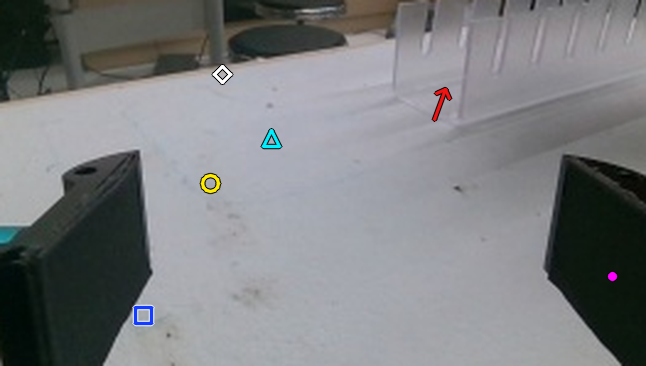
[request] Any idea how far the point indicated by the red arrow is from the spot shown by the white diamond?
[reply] About 18.0 cm.
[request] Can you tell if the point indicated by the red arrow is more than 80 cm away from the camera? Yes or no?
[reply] No.
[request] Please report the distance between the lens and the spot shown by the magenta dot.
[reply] About 8.7 cm.
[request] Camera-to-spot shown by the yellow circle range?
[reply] About 28.0 cm.
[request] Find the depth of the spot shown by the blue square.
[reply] About 19.4 cm.
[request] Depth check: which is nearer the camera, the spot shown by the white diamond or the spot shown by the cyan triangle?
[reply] The spot shown by the cyan triangle.
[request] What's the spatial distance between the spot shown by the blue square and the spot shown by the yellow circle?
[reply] About 9.9 cm.
